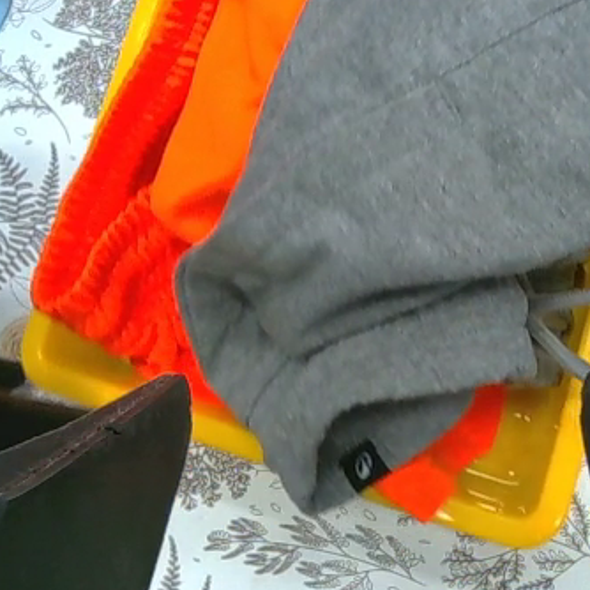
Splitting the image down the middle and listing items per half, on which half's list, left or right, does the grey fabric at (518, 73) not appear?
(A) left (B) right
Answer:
(A)
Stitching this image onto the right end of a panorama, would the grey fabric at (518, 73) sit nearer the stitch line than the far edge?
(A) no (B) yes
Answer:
(A)
